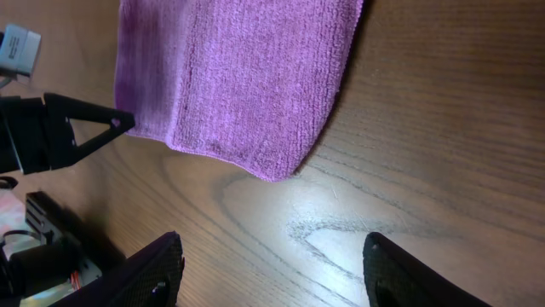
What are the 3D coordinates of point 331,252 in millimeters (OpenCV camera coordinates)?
(48, 78, 215)

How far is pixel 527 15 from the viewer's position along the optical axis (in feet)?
0.481

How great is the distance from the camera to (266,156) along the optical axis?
227 millimetres

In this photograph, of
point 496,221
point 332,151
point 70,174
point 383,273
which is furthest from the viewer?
point 70,174

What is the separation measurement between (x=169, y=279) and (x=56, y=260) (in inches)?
16.46

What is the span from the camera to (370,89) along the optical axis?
0.629 ft

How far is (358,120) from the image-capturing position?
198 mm

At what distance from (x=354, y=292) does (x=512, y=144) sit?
14.2 cm

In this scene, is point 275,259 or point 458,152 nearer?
point 458,152

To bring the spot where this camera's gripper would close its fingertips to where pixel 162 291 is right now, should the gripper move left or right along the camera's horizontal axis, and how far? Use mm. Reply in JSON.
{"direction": "left", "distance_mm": 32}

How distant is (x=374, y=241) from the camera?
86 mm

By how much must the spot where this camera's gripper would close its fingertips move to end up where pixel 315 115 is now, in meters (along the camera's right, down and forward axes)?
(0.033, -0.061, 0.105)

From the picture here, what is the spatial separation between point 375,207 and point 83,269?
1.326 feet

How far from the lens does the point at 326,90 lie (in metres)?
0.194

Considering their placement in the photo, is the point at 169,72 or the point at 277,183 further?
the point at 169,72

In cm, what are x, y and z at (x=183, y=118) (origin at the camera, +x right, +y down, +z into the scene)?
(-8.8, -3.4, 28.3)

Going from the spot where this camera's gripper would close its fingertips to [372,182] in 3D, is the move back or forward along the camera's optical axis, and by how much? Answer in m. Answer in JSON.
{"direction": "forward", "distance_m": 0.100}

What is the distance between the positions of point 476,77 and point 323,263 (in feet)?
0.539

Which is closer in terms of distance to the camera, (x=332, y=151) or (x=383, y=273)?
(x=383, y=273)

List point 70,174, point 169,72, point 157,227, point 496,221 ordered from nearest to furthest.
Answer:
point 496,221 → point 169,72 → point 157,227 → point 70,174

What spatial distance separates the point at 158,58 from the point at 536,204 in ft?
1.122

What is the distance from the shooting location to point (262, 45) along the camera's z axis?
236 millimetres

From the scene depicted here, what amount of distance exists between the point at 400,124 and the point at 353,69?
0.051 metres

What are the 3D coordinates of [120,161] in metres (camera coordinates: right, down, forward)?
(-0.200, 0.013, 0.368)

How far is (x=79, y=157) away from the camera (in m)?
0.253

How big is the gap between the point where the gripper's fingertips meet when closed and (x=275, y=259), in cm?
16.1

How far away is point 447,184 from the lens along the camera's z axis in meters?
0.170
